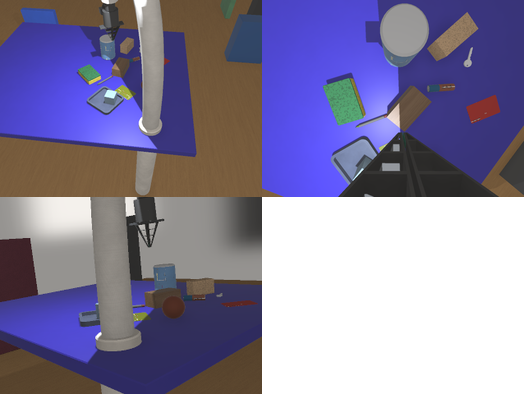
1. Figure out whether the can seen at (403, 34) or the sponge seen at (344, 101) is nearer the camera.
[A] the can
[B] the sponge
A
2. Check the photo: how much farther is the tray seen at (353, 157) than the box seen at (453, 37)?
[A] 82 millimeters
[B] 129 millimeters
A
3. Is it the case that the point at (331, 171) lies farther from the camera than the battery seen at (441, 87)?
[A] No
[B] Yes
B
